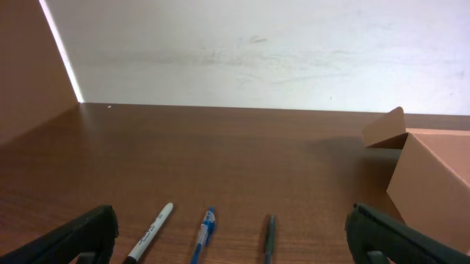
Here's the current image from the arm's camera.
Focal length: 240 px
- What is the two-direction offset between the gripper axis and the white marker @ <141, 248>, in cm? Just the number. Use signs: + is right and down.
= -10.5, 16.1
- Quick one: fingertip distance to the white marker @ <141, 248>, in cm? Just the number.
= 22.1
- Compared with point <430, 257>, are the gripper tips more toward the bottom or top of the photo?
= top
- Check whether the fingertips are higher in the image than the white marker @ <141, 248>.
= yes
